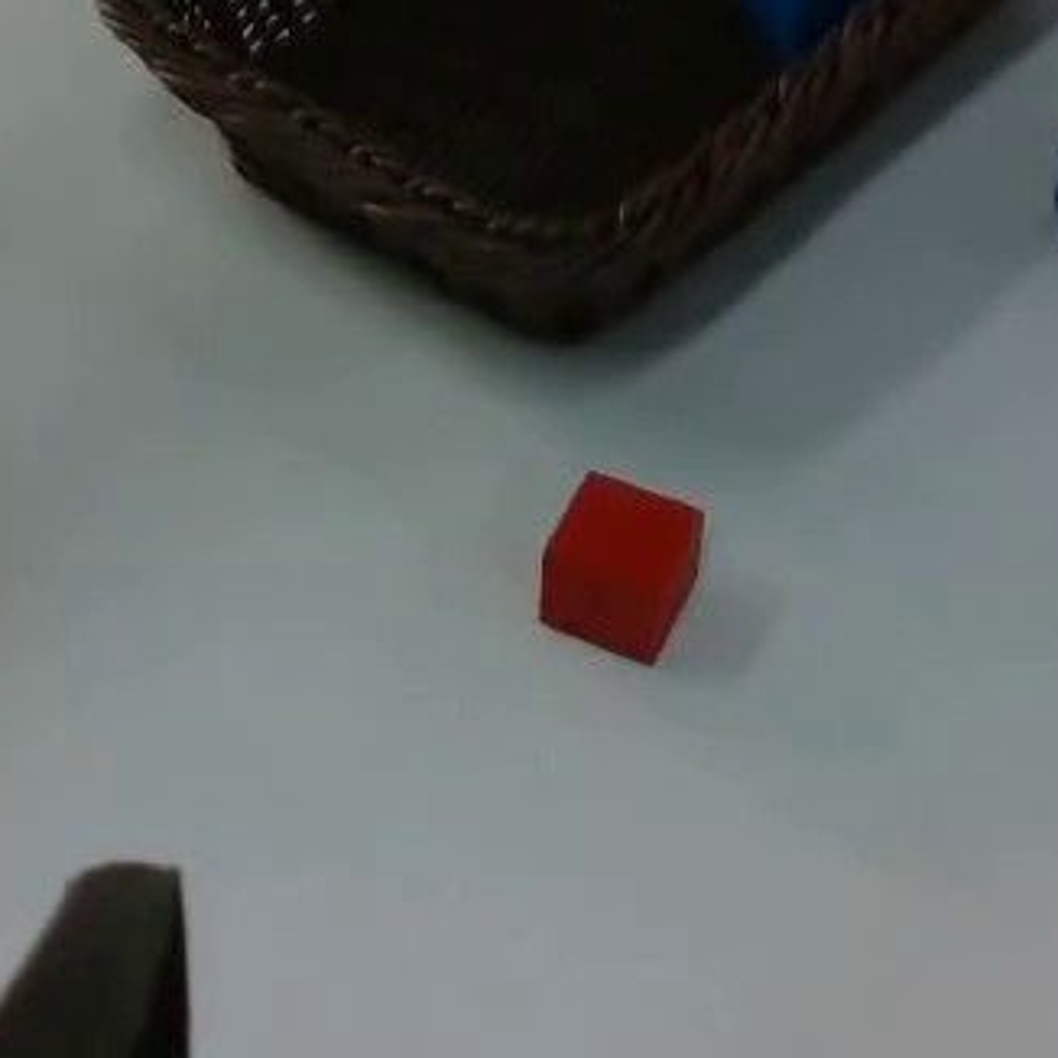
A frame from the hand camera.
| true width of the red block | 3 centimetres |
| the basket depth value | 62 centimetres |
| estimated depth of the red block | 45 centimetres |
